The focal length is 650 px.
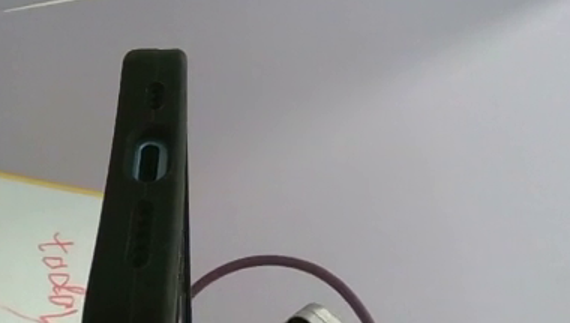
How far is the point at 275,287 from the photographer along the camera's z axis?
85.4cm

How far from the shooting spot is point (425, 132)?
0.943 metres

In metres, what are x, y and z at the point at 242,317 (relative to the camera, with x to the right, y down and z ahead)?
(-0.058, 0.206, 0.837)

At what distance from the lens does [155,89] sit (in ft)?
0.377

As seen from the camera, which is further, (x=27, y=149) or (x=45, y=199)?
(x=27, y=149)

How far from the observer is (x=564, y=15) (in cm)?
101.8

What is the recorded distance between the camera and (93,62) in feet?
3.007

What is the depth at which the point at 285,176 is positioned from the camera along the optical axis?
901mm

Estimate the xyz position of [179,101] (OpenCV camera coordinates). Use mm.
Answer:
(-19, -10, 113)

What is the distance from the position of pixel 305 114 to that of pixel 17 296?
0.478 metres

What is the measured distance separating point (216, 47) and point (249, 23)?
6.0 cm

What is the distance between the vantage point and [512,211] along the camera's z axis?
925 mm

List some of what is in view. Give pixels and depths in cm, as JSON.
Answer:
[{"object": "case", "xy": [143, 215], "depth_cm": 9.7}]

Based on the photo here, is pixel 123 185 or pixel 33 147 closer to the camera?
pixel 123 185

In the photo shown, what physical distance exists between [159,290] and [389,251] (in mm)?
821

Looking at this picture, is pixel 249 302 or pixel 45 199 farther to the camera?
pixel 249 302

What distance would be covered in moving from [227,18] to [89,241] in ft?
1.350

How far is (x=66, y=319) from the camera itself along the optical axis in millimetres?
627
